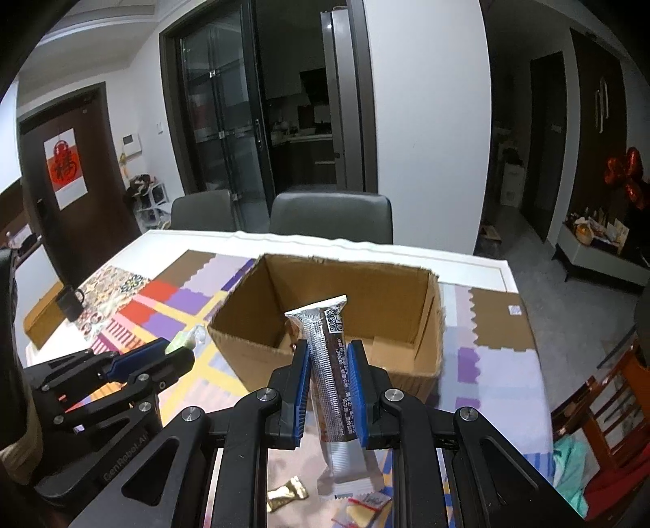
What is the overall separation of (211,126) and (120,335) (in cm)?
165.6

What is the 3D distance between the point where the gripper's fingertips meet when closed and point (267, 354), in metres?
0.112

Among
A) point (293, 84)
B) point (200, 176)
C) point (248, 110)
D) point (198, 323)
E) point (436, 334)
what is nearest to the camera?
point (436, 334)

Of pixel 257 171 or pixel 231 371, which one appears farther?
pixel 257 171

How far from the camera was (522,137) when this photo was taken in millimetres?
2107

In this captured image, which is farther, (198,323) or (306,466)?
(198,323)

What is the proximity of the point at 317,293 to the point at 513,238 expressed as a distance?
2520mm

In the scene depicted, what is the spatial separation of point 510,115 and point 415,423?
4.062 meters

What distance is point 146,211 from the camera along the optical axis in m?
1.761

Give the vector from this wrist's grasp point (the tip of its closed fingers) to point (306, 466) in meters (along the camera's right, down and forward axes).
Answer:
(-0.028, 0.190, 0.112)

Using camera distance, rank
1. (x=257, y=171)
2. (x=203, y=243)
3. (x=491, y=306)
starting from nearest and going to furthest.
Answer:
(x=491, y=306)
(x=203, y=243)
(x=257, y=171)

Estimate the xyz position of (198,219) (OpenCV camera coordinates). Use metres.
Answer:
(-0.540, -0.250, 0.915)

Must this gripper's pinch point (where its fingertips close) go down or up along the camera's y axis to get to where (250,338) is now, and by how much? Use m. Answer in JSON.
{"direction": "down", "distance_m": 0.044}

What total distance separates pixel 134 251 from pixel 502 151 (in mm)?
3853

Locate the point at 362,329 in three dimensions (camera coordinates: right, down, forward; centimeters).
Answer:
(5.2, 7.6, 37.6)

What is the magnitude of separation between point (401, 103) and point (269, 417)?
4.293 ft

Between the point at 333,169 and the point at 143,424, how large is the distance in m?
3.467

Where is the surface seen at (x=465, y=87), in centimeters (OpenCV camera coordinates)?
(63.9, -90.2, 78.0)

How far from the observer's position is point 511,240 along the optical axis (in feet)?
6.439

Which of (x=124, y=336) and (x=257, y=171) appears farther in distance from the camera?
(x=257, y=171)

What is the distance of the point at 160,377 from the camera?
11.0 cm

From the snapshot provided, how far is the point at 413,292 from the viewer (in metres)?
0.305

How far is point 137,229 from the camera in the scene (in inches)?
72.63

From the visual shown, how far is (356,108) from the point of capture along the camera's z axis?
1.125 metres

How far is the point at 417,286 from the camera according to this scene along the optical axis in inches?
11.72

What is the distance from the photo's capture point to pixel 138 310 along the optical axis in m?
0.507

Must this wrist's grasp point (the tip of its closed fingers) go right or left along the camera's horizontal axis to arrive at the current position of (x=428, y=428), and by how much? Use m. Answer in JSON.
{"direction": "right", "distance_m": 0.027}
